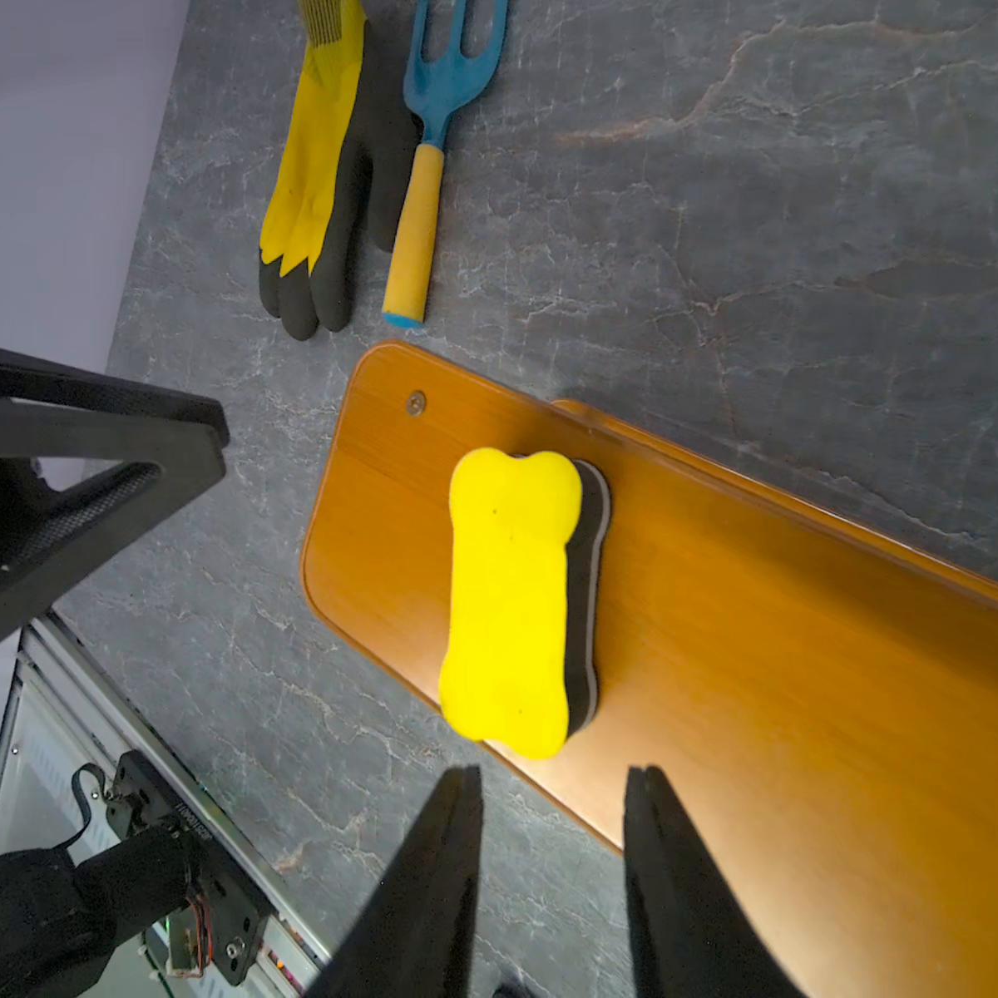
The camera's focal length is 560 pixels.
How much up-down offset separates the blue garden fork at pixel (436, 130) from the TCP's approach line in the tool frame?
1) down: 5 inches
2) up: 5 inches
2
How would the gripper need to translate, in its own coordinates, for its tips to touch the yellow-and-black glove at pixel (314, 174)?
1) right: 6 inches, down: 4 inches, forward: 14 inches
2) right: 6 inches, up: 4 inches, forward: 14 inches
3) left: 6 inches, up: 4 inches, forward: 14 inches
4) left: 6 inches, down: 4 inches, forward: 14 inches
3
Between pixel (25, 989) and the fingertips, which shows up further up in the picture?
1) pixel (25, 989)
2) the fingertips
2
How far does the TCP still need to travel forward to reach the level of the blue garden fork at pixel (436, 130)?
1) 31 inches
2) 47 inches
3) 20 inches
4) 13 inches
4
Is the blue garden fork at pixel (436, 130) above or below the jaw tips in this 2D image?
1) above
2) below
1
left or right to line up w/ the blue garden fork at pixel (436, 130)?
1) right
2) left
2
